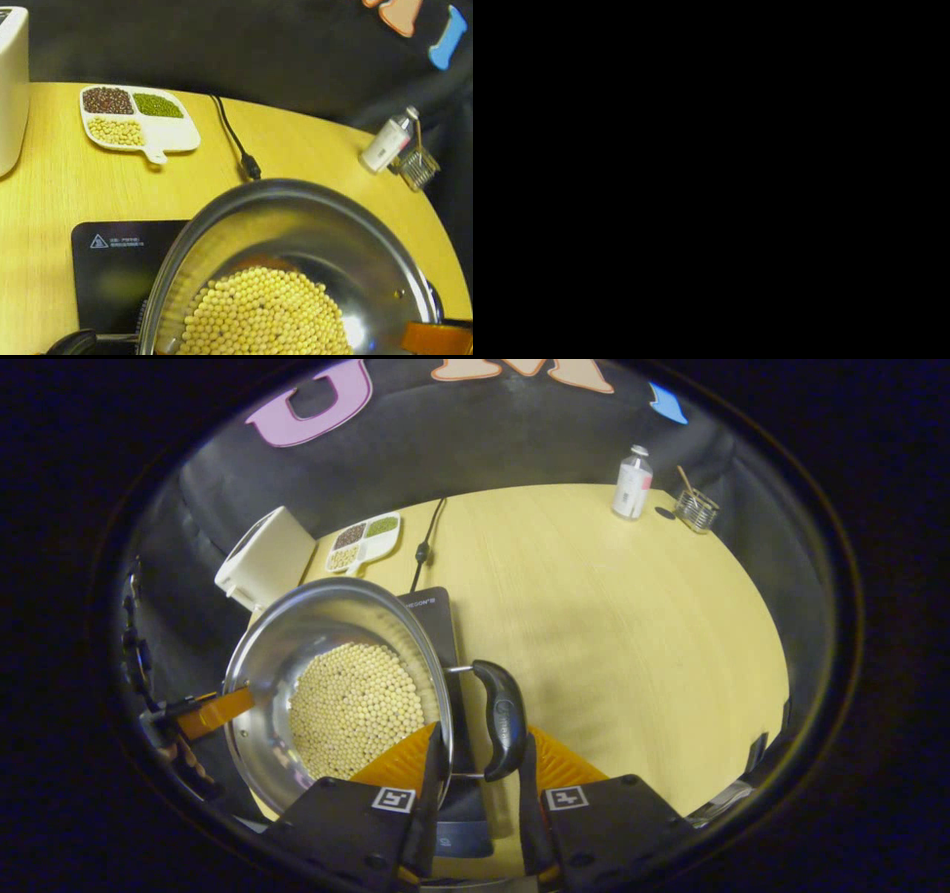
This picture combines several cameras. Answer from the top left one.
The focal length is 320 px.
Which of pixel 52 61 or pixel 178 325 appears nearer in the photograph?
pixel 178 325

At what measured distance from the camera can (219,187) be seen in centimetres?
37.2

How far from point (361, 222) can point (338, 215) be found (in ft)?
0.07

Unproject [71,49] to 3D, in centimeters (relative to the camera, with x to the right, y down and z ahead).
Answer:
(-20.0, -21.2, 35.7)

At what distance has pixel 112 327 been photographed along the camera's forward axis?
167 mm

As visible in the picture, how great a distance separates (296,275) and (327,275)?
0.03 meters

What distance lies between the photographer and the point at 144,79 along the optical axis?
1.472 ft

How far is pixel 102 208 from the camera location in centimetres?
26.9

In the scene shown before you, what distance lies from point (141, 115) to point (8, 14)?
22.2 centimetres

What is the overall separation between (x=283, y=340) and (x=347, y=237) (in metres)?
0.10

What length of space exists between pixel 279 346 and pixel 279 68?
48.0 centimetres

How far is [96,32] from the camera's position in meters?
0.36

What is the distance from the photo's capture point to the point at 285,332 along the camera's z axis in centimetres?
20.8

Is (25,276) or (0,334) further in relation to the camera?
(25,276)

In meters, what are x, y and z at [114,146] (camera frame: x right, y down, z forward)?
(-0.132, -0.041, 0.325)

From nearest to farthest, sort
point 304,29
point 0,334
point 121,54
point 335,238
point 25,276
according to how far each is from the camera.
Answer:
1. point 0,334
2. point 25,276
3. point 335,238
4. point 121,54
5. point 304,29

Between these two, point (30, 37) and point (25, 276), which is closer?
point (25, 276)

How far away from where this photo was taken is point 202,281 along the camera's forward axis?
7.69 inches

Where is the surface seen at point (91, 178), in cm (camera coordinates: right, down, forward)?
(-14.6, -0.2, 29.0)

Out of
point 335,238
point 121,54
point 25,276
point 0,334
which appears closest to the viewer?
point 0,334

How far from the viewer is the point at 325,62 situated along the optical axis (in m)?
0.55

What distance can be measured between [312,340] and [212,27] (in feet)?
1.46

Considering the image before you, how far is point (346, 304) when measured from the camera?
248 mm
